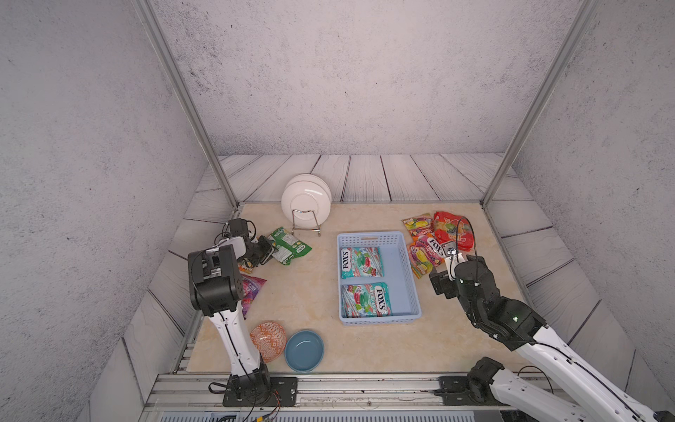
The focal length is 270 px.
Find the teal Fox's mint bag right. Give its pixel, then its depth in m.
(361, 261), 1.002 m
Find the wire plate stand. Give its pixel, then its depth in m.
(319, 231), 1.103 m
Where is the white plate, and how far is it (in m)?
(306, 199), 1.032 m
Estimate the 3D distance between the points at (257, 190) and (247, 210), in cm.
10.6
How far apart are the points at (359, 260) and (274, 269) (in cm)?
33.0
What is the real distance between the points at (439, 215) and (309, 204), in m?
0.537
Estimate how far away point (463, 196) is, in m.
1.260
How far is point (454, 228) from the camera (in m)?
1.065
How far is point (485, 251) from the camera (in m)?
1.074
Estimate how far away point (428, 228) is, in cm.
111.4
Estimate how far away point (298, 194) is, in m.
1.027
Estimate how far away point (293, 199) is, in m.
1.033
